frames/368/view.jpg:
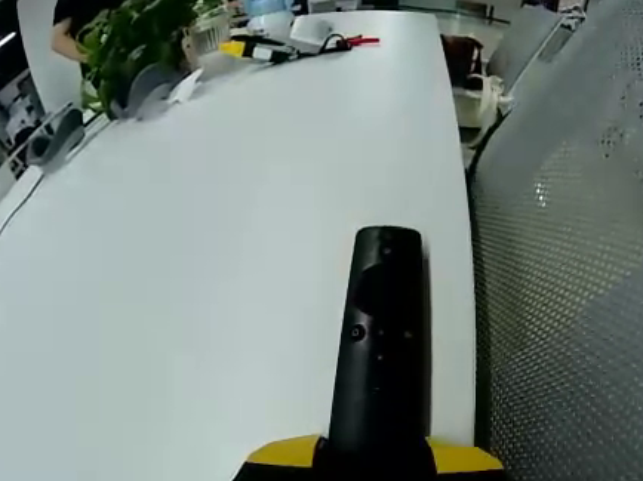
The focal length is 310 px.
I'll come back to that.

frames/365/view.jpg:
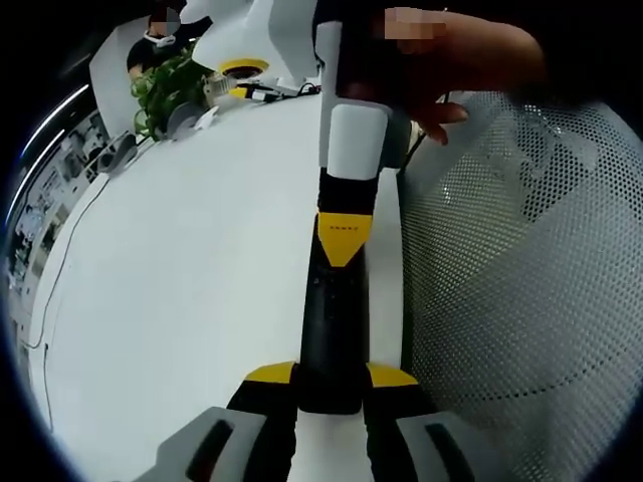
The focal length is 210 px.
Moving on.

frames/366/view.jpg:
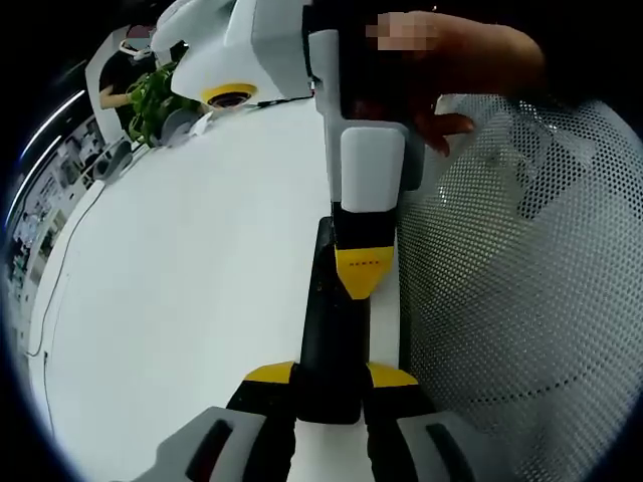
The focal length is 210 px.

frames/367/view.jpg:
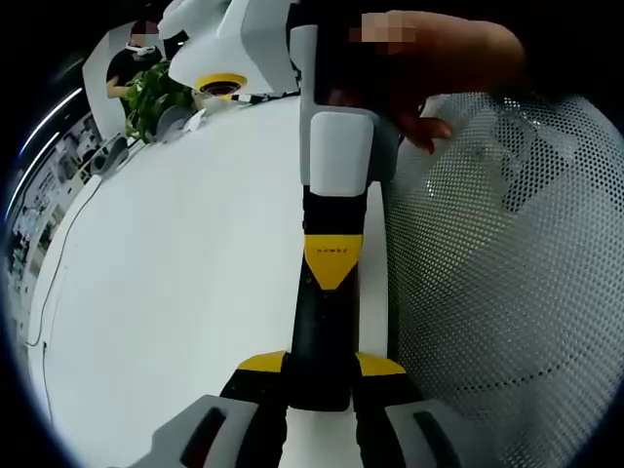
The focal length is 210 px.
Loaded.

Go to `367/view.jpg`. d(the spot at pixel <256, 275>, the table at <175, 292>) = 8.0 centimeters
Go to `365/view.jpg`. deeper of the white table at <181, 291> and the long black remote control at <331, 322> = The white table
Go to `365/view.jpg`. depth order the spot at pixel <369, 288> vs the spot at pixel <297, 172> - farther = The spot at pixel <297, 172>
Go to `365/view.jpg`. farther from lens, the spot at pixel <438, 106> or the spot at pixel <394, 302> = The spot at pixel <394, 302>
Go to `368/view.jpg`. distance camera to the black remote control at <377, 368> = 10.8 centimeters
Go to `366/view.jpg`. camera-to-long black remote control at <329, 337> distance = 12.3 centimeters
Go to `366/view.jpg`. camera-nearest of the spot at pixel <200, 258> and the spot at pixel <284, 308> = The spot at pixel <284, 308>
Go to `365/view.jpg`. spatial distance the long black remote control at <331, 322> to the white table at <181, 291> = 13.3 centimeters
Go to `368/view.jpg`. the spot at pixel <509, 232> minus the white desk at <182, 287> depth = -3.2 centimeters
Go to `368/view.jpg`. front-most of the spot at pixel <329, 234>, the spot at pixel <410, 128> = The spot at pixel <329, 234>
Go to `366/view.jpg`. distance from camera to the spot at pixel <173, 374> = 11.0 centimeters
